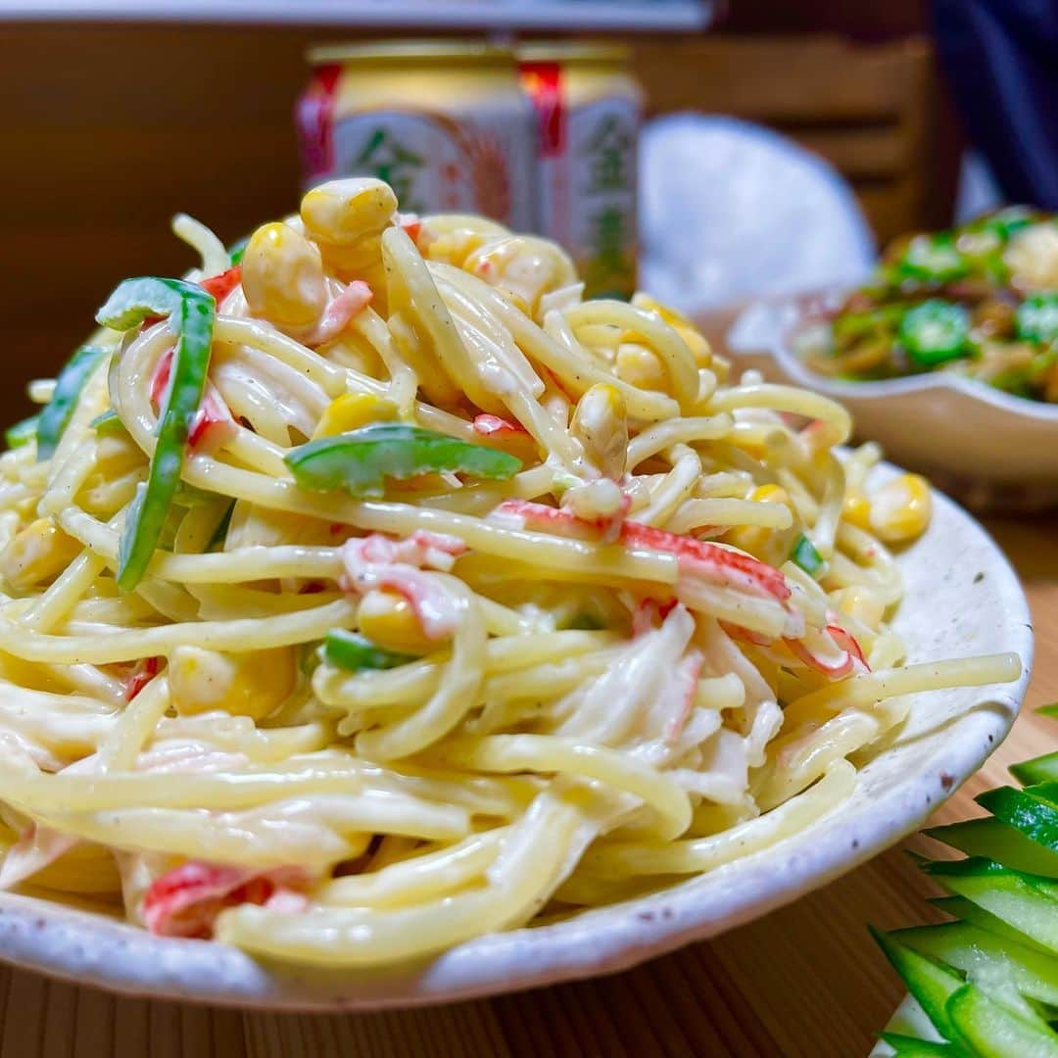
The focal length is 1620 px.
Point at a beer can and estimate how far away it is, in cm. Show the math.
Location: (586, 157)
Opposite edges: (571, 42), (605, 294)
Size in the image = √((605 - 571)² + (294 - 42)²) = 254 px
True size ≈ 6.7 cm
Distance from the camera = focal length × true size / size in the image = 1620 × 6.7 / 254 = 42.7 cm
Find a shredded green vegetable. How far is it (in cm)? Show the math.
Location: (175, 409)
Opposite edges: (131, 590), (173, 280)
Size in the image = √((173 - 131)² + (590 - 280)²) = 313 px
True size ≈ 3.8 cm
Distance from the camera = focal length × true size / size in the image = 1620 × 3.8 / 313 = 19.7 cm
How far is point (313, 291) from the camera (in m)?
0.210
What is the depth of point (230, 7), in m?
0.557
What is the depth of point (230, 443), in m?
0.201
